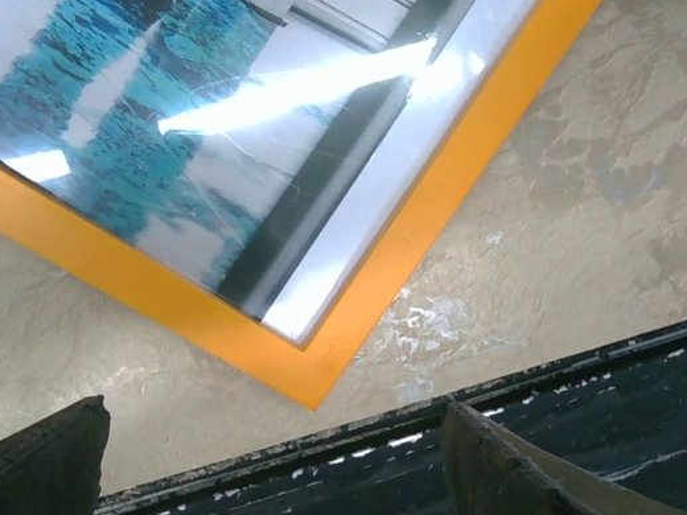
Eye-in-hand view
Query: Along the gripper's forward direction, how far do the fingertips have left to the black rail at pixel (584,419)? Report lengths in cm. Round it. Spell it out.
Result: eight centimetres
Query: Horizontal alignment with the black rail at pixel (584,419) requires moving which way, left or right?
Result: right
